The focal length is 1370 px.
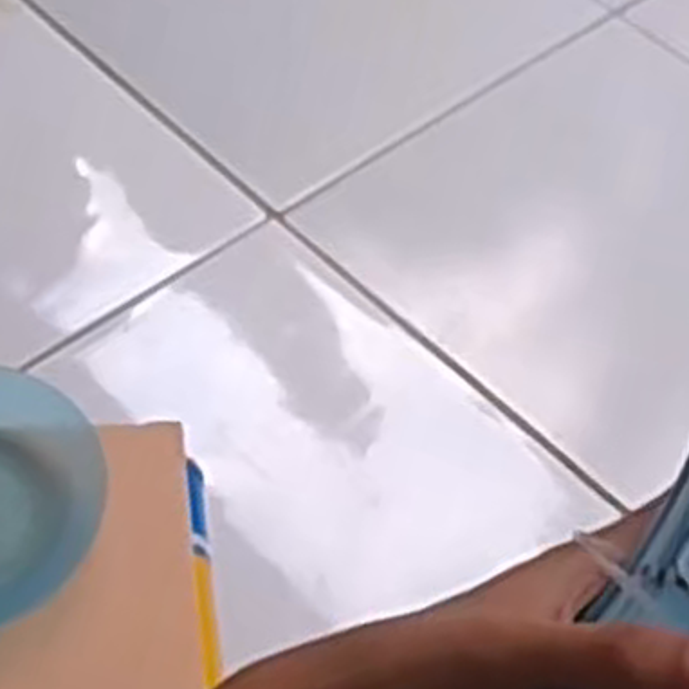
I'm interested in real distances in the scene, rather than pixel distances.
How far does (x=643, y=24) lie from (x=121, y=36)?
1.471ft

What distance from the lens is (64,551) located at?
55.6cm

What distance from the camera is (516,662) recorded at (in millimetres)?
286

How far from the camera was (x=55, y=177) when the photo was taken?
3.872ft

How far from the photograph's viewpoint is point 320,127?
1249 mm

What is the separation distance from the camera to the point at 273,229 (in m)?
1.01

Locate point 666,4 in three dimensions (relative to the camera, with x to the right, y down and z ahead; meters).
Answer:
(0.276, -0.293, 1.207)

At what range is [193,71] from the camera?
1.22 metres

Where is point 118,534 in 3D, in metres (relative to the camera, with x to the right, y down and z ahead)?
(-0.094, 0.078, 0.562)

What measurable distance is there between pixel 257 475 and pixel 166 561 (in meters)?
0.33

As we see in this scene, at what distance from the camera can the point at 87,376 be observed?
0.92 meters

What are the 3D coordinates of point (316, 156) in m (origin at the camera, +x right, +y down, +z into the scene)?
(-0.026, -0.171, 1.251)

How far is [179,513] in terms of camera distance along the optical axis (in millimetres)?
586

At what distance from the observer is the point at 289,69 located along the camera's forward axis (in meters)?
1.24

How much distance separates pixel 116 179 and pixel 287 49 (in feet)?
0.64
